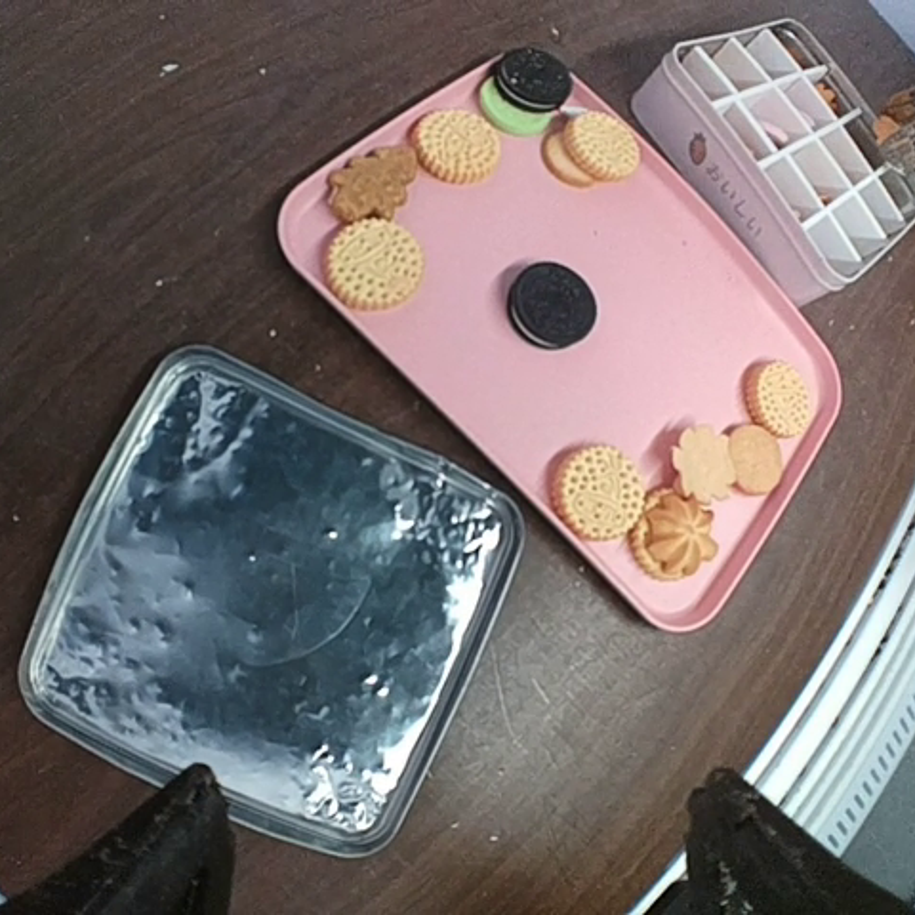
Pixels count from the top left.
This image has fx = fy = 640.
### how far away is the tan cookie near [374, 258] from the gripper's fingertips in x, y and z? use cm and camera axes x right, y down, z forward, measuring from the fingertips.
(-3.9, -15.7, 20.0)

